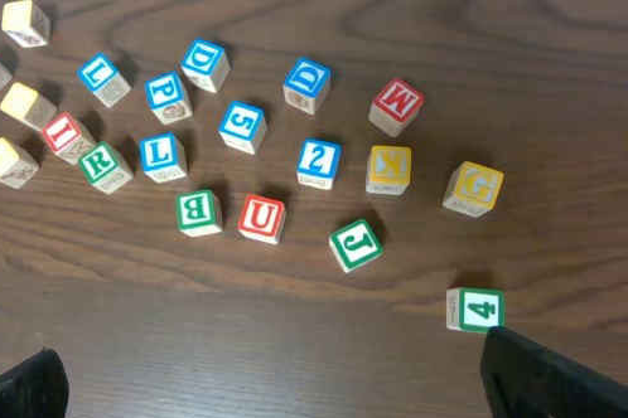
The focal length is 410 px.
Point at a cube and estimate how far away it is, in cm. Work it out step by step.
Location: (473, 188)
Edges: (465, 213), (480, 166)
Apparent size = √((480 - 465)² + (213 - 166)²) = 49 px
Physical size ≈ 3.7 cm
Distance from the camera = focal length × physical size / apparent size = 410 × 3.7 / 49 = 31.0 cm
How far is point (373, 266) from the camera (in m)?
0.334
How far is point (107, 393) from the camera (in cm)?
34.1
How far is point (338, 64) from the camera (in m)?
0.376
